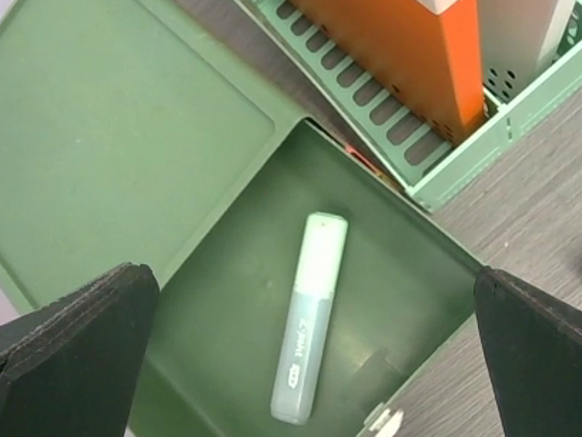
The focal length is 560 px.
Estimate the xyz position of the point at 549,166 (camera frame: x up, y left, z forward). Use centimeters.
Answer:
(4.0, -19.9, 41.7)

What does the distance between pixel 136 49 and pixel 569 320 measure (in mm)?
272

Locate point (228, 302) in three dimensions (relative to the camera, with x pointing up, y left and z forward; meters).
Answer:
(-0.051, 0.038, 0.350)

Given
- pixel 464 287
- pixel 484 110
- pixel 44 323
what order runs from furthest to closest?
pixel 484 110, pixel 464 287, pixel 44 323

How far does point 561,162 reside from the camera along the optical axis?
16.31 inches

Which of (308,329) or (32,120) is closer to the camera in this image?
(308,329)

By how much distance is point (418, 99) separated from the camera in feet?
1.34

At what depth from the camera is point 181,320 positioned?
0.36 m

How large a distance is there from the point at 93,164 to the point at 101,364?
21.2cm

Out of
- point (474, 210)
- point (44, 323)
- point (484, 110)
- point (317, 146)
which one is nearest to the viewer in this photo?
point (44, 323)

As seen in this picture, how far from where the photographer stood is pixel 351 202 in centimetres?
32.4

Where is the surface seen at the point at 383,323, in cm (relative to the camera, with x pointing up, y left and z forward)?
(-5.9, -5.2, 31.2)

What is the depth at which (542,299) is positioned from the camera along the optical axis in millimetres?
112

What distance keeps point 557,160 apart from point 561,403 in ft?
1.20

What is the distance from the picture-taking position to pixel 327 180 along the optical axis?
0.33 meters

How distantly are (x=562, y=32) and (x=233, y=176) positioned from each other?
0.23m

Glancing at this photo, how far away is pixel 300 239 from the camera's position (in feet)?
1.10

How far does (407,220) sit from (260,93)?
0.349 ft

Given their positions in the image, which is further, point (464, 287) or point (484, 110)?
point (484, 110)

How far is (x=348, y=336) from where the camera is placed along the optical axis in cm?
31.8

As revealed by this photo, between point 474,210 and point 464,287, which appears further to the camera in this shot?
point 474,210

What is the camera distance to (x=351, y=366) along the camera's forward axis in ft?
1.04

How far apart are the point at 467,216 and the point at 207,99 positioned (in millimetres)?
244
